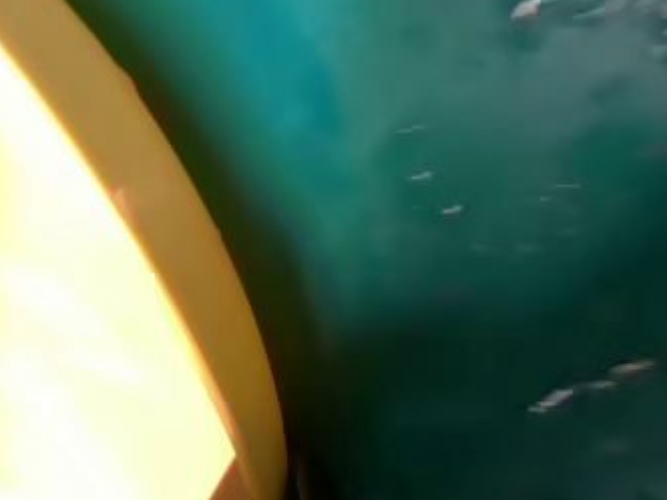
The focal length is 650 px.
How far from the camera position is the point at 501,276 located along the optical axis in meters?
0.070

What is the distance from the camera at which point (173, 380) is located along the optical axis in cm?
9.7

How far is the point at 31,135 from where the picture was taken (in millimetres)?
89

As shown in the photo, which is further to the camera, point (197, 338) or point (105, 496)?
point (105, 496)

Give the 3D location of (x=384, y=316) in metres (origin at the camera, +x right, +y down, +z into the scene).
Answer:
(0.006, 0.008, 0.079)

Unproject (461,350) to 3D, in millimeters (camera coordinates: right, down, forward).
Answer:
(14, 11, 76)

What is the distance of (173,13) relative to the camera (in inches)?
2.93

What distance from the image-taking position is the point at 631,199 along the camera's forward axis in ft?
0.200

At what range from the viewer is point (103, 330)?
0.331 feet

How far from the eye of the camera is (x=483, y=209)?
0.068m

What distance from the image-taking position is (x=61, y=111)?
73 mm

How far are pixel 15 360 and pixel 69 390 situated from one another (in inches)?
0.64

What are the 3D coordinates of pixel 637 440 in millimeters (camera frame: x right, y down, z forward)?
(32, 20, 71)

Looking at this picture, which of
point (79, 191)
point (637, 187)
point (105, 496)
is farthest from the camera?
point (105, 496)

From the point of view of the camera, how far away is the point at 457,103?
2.52 inches

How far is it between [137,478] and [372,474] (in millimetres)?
49

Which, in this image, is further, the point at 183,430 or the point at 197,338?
the point at 183,430

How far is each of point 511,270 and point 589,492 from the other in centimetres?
2.9

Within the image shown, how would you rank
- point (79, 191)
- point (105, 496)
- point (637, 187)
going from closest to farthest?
point (637, 187) < point (79, 191) < point (105, 496)

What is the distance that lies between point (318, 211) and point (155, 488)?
67 millimetres

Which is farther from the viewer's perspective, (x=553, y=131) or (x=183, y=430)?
(x=183, y=430)

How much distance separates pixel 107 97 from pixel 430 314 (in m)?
0.047

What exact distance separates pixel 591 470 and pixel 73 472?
10.1cm
